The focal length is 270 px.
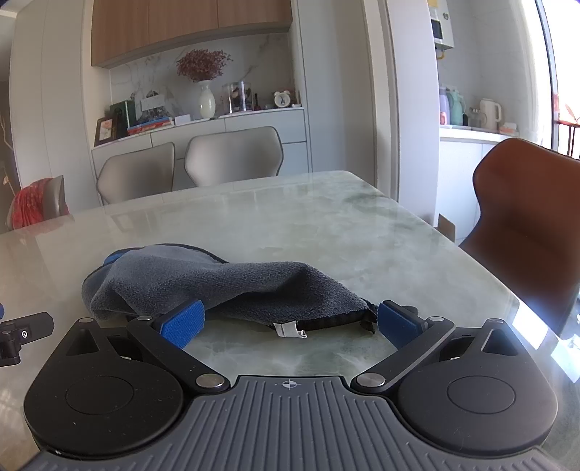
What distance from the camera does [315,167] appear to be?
1464 mm

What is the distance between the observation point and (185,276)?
0.181m

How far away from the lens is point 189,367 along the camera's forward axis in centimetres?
6.3

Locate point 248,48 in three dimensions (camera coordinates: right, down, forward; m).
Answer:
(-0.279, -1.235, 1.424)

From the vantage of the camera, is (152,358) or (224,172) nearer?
(152,358)

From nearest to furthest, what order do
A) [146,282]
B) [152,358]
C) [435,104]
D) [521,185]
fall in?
[152,358] → [146,282] → [521,185] → [435,104]

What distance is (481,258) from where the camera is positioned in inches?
24.08

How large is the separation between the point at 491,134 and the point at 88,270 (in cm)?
207.7

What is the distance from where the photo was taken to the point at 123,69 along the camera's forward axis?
1324 millimetres

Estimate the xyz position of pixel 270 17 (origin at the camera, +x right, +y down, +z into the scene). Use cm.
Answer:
(-11.5, -125.5, 115.3)

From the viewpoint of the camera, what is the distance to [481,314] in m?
0.187

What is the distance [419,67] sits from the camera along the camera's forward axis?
1.031 m

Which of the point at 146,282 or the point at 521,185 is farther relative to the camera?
the point at 521,185

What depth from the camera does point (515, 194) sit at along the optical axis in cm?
50.5

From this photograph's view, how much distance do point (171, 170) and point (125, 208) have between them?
0.600 m

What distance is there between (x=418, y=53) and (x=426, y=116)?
0.338 m

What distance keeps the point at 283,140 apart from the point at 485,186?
1046mm
